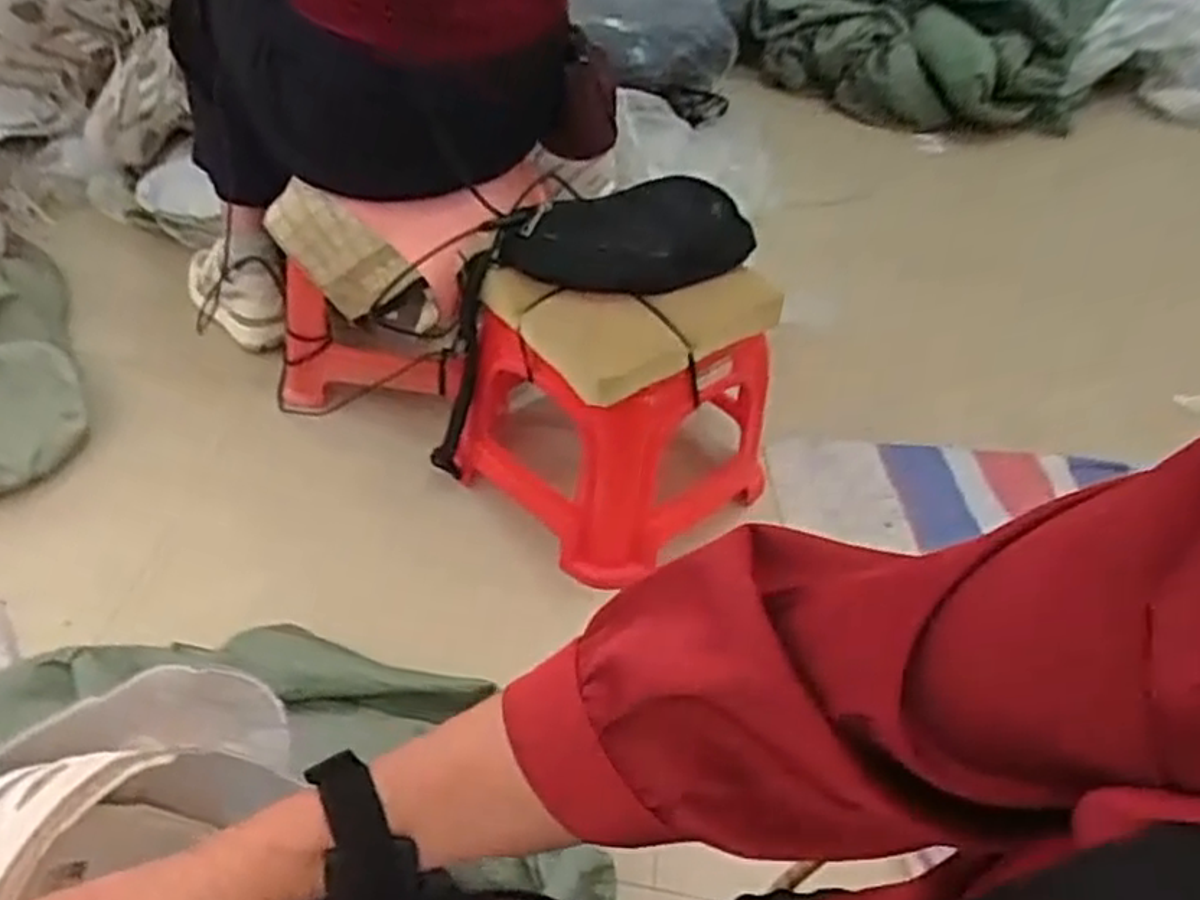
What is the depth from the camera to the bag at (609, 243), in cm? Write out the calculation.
Opposite edges: (501, 266), (741, 212)
Actual size across the view ≈ 25.9 cm
Size in the image = √((741 - 501)² + (266 - 212)²) = 246 px
Focal length ≈ 940 px
Depth = focal length × actual size / size in the image = 940 × 25.9 / 246 = 99.0 cm
